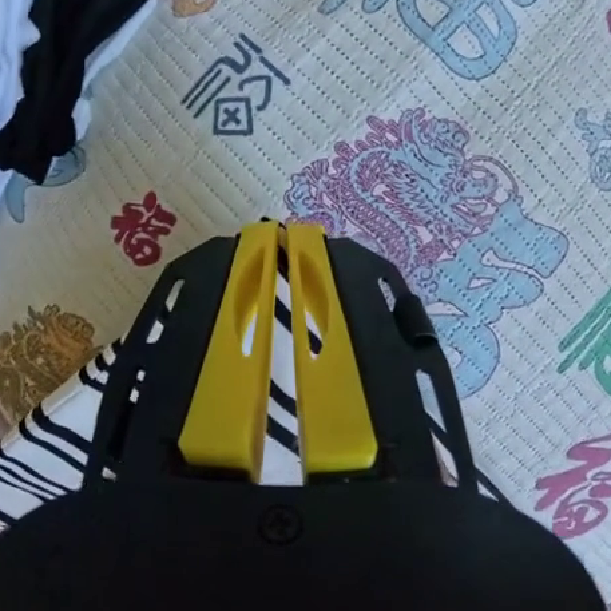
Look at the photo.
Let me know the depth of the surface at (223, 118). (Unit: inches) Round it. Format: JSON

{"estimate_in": 10}

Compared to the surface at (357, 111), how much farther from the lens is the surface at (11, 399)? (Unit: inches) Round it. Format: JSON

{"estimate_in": 4}

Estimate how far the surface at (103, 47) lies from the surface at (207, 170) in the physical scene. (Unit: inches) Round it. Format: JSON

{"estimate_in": 5}

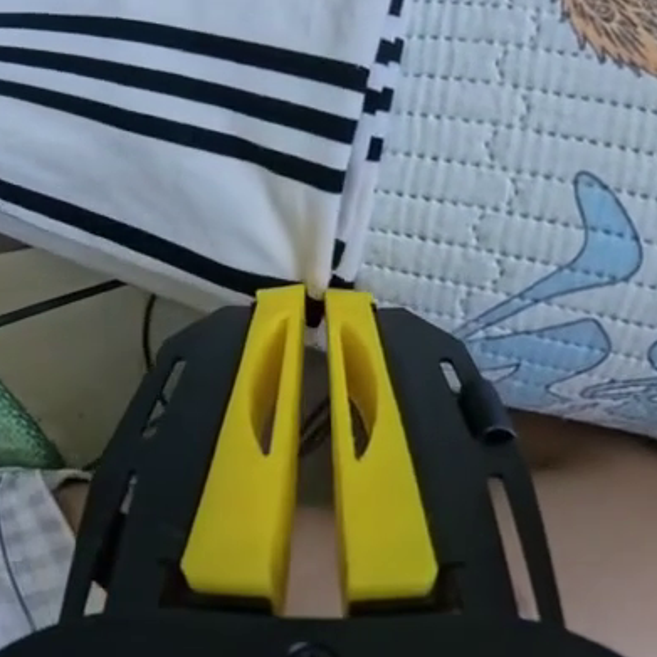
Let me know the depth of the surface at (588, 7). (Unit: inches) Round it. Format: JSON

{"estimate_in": 5}

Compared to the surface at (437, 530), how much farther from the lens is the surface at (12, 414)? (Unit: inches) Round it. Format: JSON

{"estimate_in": 10}

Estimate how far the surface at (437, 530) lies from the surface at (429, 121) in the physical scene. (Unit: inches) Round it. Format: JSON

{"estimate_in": 5}

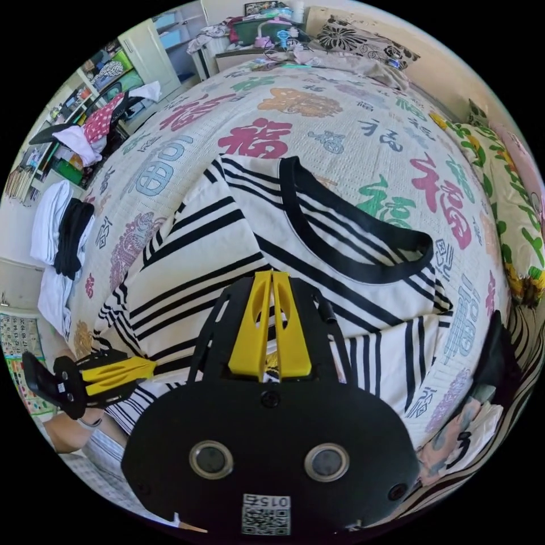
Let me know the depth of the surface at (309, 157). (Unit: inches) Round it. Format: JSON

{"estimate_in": 8}

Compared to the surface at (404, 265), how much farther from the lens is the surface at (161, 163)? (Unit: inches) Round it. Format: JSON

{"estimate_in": 2}

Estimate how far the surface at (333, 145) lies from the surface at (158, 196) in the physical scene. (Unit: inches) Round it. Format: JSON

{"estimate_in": 13}

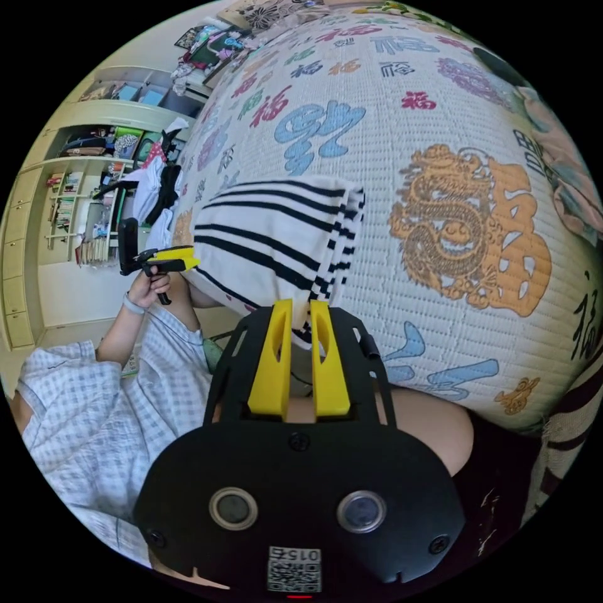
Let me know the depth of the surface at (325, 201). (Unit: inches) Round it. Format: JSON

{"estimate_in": 7}

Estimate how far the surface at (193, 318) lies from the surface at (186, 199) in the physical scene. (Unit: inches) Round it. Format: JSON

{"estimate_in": 17}

